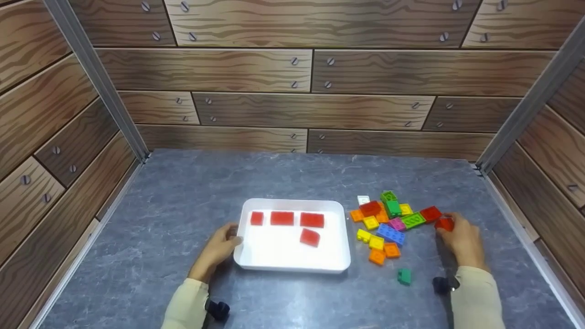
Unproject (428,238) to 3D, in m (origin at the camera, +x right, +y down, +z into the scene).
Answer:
(0.375, 0.205, 0.641)

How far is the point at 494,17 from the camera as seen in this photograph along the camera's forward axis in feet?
1.818

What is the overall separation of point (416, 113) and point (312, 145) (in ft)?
1.077

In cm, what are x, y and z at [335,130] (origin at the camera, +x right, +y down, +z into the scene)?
(16.9, -9.2, 80.0)

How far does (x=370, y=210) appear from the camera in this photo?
0.682 metres

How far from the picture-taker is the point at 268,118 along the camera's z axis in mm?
784

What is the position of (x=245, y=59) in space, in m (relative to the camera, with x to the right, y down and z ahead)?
(-0.101, -0.264, 0.658)

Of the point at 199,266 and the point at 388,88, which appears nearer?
the point at 199,266

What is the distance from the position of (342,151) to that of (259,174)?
0.296 m

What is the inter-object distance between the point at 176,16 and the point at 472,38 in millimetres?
705

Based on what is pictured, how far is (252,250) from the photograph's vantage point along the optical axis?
0.618m

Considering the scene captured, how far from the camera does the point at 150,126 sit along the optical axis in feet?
2.764

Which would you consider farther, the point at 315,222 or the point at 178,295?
the point at 315,222

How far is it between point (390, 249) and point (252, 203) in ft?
1.210

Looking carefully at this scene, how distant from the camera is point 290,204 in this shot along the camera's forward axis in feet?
2.271

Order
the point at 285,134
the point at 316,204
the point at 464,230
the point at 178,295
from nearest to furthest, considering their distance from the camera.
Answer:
the point at 178,295 → the point at 464,230 → the point at 316,204 → the point at 285,134

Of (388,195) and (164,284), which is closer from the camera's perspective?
(164,284)

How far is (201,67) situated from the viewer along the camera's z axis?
0.681m

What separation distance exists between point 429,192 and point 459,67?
1.155ft

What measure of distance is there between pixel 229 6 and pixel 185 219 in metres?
0.555

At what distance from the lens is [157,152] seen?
893 mm

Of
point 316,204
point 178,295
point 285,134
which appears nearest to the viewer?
point 178,295

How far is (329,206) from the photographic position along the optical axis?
2.206 feet
